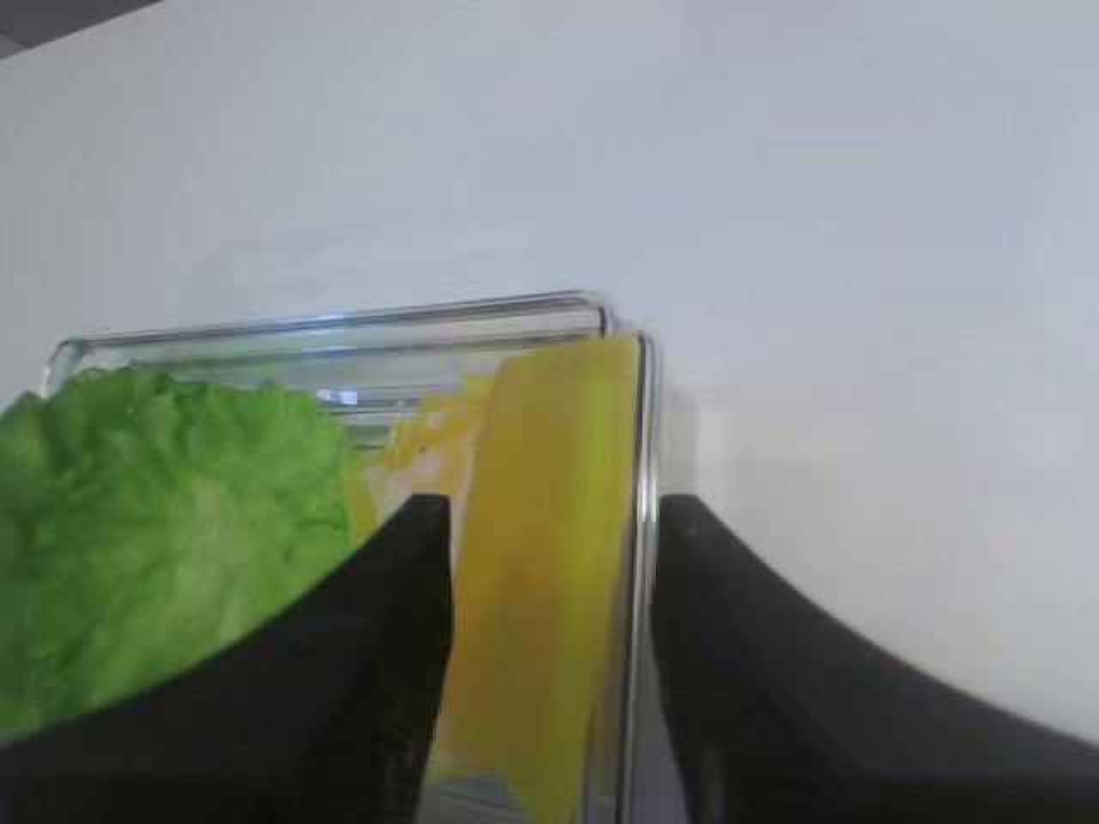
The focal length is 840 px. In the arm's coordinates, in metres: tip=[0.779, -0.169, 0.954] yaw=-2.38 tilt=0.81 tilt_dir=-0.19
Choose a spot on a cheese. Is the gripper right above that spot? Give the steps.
Cheese: pixel (545, 565)
Where the gripper would land: (782, 578)
Offset right in the picture: about -0.028 m
Offset up in the picture: about 0.001 m
Picture right, in the arm's axes = (cos(yaw), sin(yaw)) = (cos(-2.38), sin(-2.38)) = (-0.724, -0.690)
Picture up, in the arm's axes = (-sin(yaw), cos(yaw)) = (0.690, -0.724)
Move = offset right * picture right + offset up * picture up = -0.028 * (-0.724, -0.690) + 0.001 * (0.690, -0.724) = (0.021, 0.019) m
Goal = tip + move = (0.779, -0.169) + (0.021, 0.019) = (0.800, -0.150) m
Distance to move = sqrt(0.021^2 + 0.019^2) = 0.028 m
Lined up (within 0.02 m)? 0.028 >= 0.02, so no
